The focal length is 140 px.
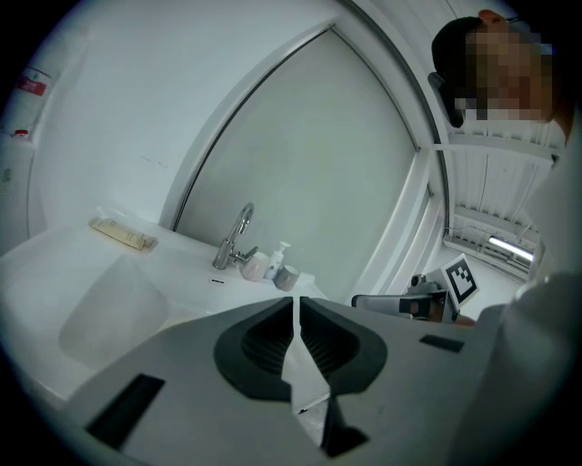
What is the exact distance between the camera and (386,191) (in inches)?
43.83

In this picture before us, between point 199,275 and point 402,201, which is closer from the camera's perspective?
point 199,275

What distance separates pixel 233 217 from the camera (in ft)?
2.02

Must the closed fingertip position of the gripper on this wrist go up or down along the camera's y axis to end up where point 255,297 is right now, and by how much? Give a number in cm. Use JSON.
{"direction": "down", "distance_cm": 19.6}

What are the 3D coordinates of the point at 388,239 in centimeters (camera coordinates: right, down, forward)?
(99.4, 8.2, 125.9)

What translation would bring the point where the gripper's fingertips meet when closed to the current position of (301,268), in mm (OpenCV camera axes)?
(49, 194, 787)

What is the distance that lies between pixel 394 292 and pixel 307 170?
2.20m

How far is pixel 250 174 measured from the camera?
60.0 centimetres

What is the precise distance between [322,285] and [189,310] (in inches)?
36.43

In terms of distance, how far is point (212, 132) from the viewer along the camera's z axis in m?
0.45

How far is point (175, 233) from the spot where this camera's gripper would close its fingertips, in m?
0.52

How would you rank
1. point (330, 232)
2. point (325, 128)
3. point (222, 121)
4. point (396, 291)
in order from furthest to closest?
point (396, 291)
point (330, 232)
point (325, 128)
point (222, 121)

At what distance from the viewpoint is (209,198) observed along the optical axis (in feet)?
1.80

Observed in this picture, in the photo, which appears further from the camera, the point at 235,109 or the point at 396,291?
the point at 396,291

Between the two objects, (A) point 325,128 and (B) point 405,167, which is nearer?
(A) point 325,128

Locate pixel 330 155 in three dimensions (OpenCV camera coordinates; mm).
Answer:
(227, -465, 753)

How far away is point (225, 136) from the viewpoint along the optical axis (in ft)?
1.65

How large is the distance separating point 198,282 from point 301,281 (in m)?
0.48

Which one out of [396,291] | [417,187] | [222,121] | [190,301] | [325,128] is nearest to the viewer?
[190,301]

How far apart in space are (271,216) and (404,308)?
64.5cm

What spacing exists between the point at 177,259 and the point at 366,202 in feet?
3.95

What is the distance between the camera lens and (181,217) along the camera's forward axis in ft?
1.68

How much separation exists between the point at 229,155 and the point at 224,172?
0.270ft

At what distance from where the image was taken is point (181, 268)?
346mm

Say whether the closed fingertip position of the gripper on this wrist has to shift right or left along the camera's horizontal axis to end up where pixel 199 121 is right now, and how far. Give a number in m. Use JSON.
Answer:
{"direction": "left", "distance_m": 0.319}

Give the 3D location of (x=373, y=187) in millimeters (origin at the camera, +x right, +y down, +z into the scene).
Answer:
(661, -363, 1011)

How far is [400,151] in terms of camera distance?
42.06 inches
